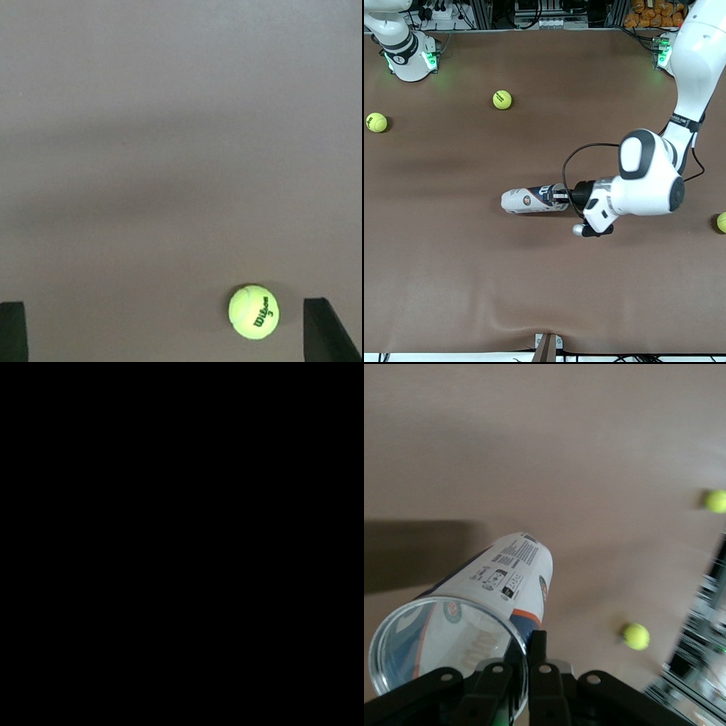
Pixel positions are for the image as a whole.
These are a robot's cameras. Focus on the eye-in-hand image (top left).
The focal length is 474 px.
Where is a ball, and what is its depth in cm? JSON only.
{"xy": [254, 311], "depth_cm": 61.9}
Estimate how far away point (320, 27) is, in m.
0.600
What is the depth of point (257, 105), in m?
0.623
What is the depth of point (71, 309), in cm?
69.0
